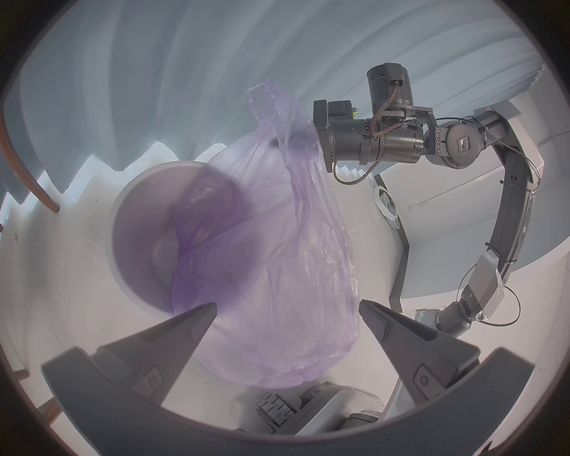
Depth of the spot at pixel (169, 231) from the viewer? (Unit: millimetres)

Along the camera's viewing axis, the spot at pixel (169, 231) is 321mm out.

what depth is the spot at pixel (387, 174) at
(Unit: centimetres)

From the lens, the spot at pixel (387, 174) is about 171.2cm away.

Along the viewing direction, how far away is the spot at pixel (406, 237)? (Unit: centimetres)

The camera is separated from the spot at pixel (406, 237) by 175.8cm.

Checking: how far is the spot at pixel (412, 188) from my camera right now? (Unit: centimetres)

Along the camera's viewing axis, the spot at pixel (412, 188) is 156.3cm out.

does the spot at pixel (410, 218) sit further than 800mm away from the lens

Yep.

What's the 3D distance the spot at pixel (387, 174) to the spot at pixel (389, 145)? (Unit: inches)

As the crow flies, the spot at pixel (387, 174) to the spot at pixel (389, 145) is 81.0in.

